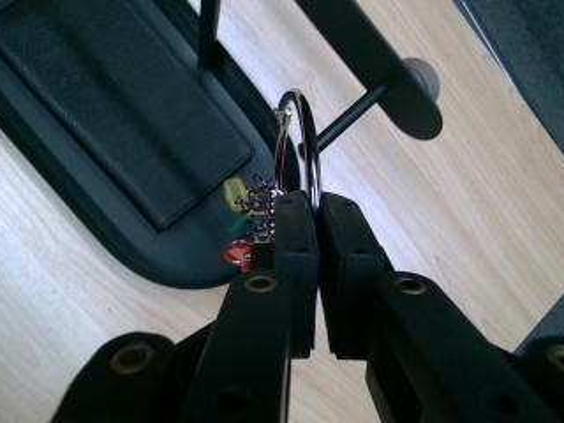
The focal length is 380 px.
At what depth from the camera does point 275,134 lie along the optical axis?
304 mm

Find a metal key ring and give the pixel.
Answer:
(309,147)

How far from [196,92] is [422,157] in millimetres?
205

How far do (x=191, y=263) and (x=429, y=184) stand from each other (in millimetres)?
220

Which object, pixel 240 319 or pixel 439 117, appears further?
pixel 439 117

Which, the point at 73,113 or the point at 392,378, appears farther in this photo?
the point at 73,113

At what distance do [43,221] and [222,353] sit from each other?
27.7 centimetres

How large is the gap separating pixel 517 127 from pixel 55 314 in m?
0.44

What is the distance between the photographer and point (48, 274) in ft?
0.91

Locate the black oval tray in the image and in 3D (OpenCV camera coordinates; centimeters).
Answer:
[127,242], at (-11.6, 2.3, 28.8)

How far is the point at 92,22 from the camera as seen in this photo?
0.880 feet

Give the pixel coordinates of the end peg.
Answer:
(355, 110)

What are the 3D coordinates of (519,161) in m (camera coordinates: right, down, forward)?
(0.231, -0.049, 0.371)

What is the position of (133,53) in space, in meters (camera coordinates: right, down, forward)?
(-0.108, -0.114, 0.275)

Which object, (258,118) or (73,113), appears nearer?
(73,113)

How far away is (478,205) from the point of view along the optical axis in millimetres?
359

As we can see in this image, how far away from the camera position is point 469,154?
0.36 m

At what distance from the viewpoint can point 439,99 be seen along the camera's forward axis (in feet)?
1.16

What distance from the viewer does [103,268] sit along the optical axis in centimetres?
28.5

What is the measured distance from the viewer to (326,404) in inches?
12.57
